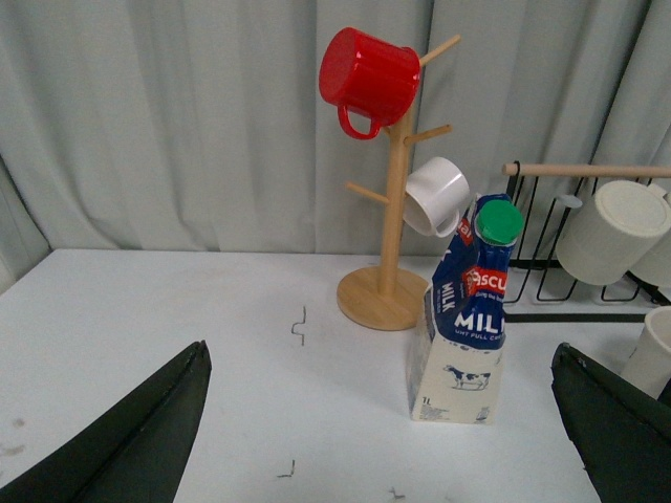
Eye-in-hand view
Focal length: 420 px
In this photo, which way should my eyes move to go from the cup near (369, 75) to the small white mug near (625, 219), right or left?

Right.

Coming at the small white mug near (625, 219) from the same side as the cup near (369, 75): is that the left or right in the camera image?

Left.

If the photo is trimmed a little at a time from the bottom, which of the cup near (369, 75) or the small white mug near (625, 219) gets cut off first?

The small white mug.

